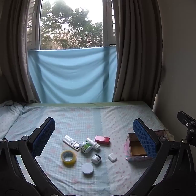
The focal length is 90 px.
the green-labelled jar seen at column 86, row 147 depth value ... 53.5 centimetres
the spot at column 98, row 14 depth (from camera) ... 81.7 centimetres
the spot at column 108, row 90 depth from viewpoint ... 125.2 centimetres
